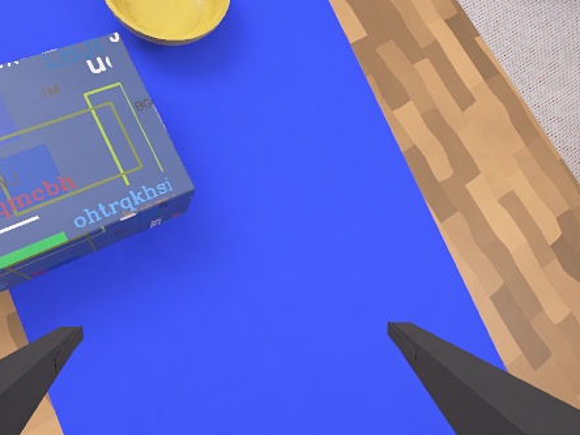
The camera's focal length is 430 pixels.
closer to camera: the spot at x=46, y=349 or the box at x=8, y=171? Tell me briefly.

The spot at x=46, y=349, I think.

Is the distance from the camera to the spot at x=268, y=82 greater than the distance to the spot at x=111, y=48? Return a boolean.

true

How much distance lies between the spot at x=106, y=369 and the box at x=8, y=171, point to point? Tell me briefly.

Approximately 12.5cm.

